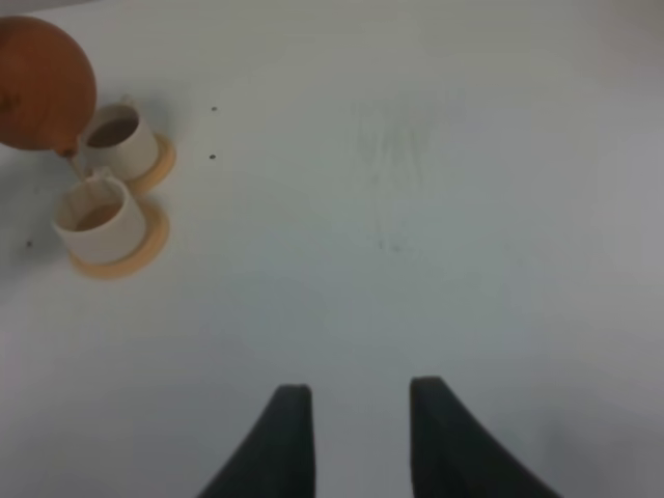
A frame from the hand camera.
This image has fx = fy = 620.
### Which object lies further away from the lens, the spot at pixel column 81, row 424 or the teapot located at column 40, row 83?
teapot located at column 40, row 83

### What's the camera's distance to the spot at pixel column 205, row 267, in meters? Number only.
0.478

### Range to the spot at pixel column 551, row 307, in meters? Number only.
0.420

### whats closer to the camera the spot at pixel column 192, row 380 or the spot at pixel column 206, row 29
spot at pixel column 192, row 380

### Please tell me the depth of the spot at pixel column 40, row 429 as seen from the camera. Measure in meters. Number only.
0.412

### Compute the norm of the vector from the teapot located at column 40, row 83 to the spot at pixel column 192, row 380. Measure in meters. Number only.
0.215

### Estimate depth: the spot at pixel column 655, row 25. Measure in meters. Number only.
0.590

